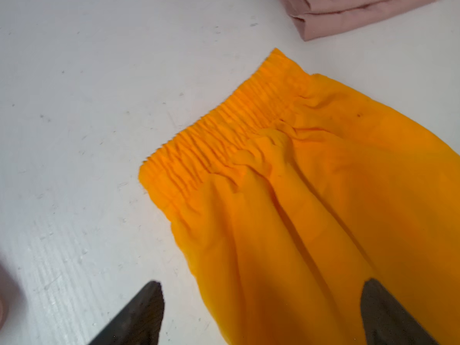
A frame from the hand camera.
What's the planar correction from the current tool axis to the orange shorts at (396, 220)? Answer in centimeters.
11.9 to the right; 7.3 down
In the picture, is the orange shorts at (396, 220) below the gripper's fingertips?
no
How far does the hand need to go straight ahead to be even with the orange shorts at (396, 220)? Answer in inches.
4.5
